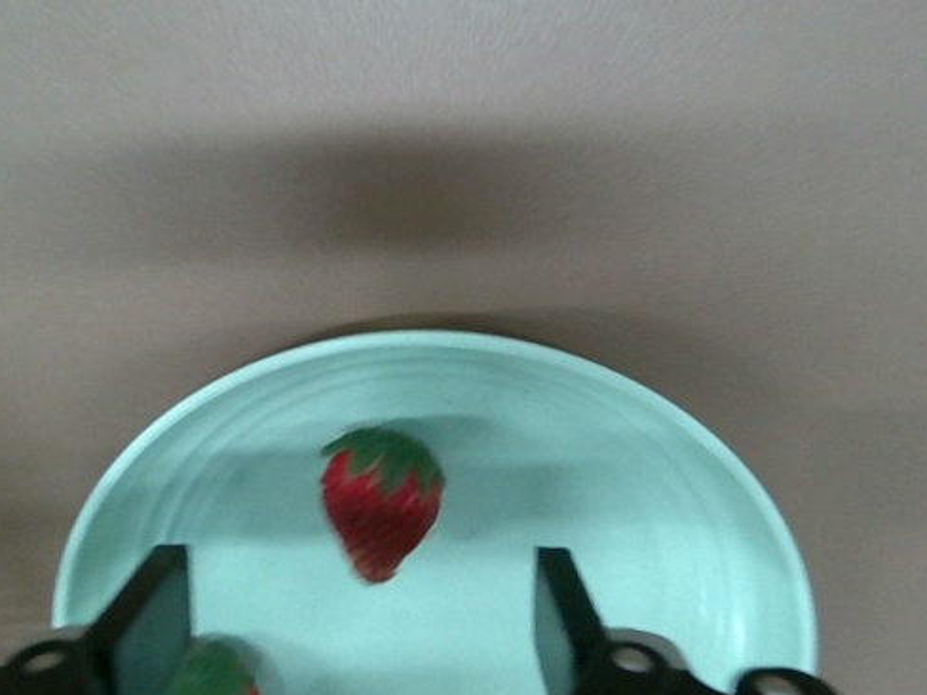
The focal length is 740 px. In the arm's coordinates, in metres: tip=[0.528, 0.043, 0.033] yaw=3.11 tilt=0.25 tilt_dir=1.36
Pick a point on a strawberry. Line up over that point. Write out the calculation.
Strawberry: pixel (384, 483)
Spot straight below the gripper: (369, 527)
Gap right in the image ≈ 0.004 m
Gap up in the image ≈ 0.010 m
Image right, in the arm's axes = (cos(yaw), sin(yaw)) = (cos(3.11), sin(3.11)) = (-1.000, 0.032)
Image up, in the arm's axes = (-sin(yaw), cos(yaw)) = (-0.032, -1.000)
Move = gap right × image right + gap up × image up = 0.004 × (-1.000, 0.032) + 0.010 × (-0.032, -1.000) = (-0.004, -0.010) m
Target = tip + move = (0.528, 0.043) + (-0.004, -0.010) = (0.524, 0.033) m
Length of the move = √((-0.004)² + (-0.010)²) = 0.011 m
Lined up to begin with (within 0.02 m)? 0.011 < 0.02, so yes
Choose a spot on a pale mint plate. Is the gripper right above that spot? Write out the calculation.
Pale mint plate: pixel (565, 454)
Spot straight below the gripper: (369, 527)
Gap right in the image ≈ 0.050 m
Gap up in the image ≈ 0.010 m
Image right, in the arm's axes = (cos(yaw), sin(yaw)) = (cos(3.11), sin(3.11)) = (-1.000, 0.032)
Image up, in the arm's axes = (-sin(yaw), cos(yaw)) = (-0.032, -1.000)
Move = gap right × image right + gap up × image up = 0.050 × (-1.000, 0.032) + 0.010 × (-0.032, -1.000) = (-0.050, -0.008) m
Target = tip + move = (0.528, 0.043) + (-0.050, -0.008) = (0.478, 0.035) m
Length of the move = √((-0.050)² + (-0.008)²) = 0.051 m
Lined up (within 0.02 m)? 0.051 ≥ 0.02, so no
